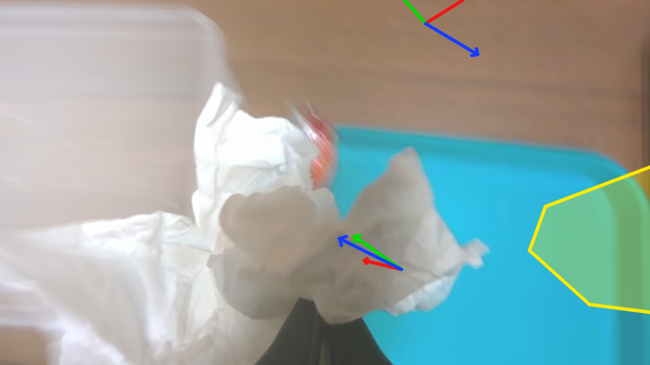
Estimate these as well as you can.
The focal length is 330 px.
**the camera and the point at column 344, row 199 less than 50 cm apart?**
yes

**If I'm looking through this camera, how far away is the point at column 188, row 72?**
30 cm

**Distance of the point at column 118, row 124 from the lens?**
30 cm

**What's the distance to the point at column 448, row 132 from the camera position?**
28 cm

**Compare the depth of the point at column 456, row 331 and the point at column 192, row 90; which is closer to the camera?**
the point at column 456, row 331

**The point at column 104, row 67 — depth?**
30 cm

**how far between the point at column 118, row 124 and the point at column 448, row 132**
30 cm

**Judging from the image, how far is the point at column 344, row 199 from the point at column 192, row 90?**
17 cm

